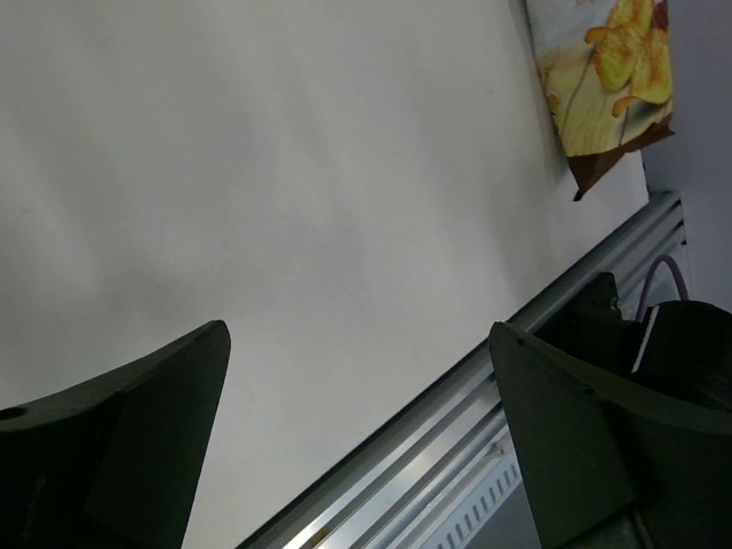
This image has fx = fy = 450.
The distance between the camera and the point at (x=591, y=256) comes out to 48.4 cm.
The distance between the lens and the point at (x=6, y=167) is 19.2 cm.
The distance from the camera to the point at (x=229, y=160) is 24.8 cm.
